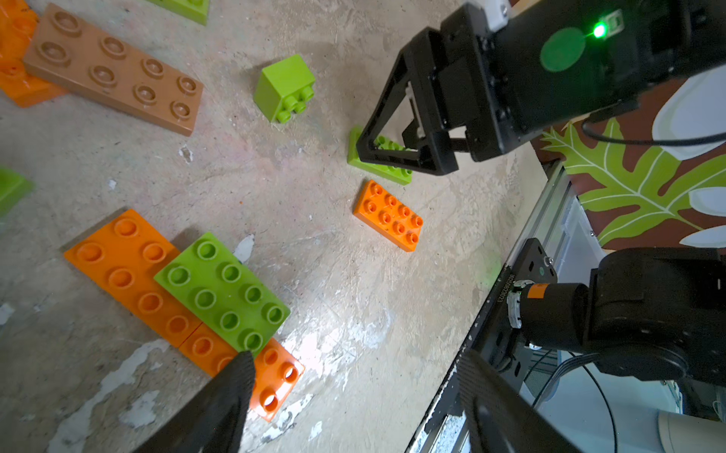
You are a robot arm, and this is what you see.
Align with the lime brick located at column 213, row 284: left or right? left
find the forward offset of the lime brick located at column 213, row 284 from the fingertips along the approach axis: 4.3 cm
